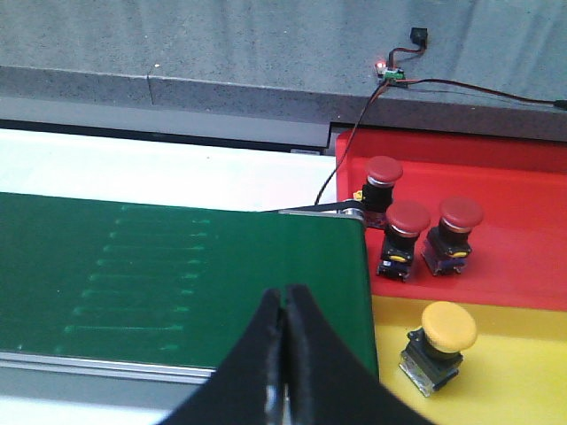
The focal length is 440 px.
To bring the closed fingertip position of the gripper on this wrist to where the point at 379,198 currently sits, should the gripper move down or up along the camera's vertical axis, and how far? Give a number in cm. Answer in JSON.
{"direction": "up", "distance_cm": 3.6}

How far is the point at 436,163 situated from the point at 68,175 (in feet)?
1.49

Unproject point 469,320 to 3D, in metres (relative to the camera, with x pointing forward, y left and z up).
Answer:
(0.308, -0.133, -0.083)

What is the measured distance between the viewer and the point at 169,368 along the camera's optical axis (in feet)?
0.94

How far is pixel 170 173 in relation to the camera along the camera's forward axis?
534 millimetres

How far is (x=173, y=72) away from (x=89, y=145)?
152mm

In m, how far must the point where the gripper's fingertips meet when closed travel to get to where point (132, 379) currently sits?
0.23

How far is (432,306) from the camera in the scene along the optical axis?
0.32 m

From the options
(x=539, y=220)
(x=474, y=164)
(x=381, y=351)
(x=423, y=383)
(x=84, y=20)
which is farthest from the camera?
(x=84, y=20)

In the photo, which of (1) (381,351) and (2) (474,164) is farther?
(2) (474,164)

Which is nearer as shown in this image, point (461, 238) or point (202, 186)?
point (461, 238)

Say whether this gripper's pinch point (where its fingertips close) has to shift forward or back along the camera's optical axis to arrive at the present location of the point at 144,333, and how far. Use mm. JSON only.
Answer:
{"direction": "forward", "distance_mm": 186}

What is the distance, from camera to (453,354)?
12.34 inches

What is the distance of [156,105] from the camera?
535 millimetres

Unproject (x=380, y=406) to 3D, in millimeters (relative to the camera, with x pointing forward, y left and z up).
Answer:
(63, -14, -29)

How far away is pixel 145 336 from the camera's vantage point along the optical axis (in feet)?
0.99

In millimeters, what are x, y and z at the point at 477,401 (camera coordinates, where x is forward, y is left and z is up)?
(342, -153, -155)

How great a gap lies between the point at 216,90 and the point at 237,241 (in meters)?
0.22

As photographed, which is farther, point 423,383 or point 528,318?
point 528,318

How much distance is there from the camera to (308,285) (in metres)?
0.34

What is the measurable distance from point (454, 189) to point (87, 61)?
1.539ft

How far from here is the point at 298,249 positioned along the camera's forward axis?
36.2 cm

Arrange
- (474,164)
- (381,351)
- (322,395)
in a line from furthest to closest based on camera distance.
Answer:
1. (474,164)
2. (381,351)
3. (322,395)

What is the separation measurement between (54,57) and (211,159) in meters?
0.22

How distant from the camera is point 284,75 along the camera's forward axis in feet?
1.73

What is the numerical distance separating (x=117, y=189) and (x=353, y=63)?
33.0 cm

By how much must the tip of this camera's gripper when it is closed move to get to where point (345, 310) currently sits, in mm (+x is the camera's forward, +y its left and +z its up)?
(206, -45, -48)
